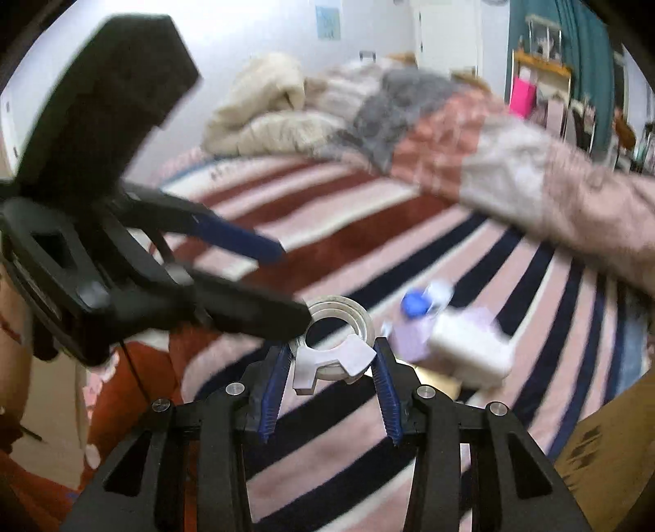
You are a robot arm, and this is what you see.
* **depth reading for pixel (234, 406):** 7.0 cm.
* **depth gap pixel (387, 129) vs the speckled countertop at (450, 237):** Speckled countertop not found.
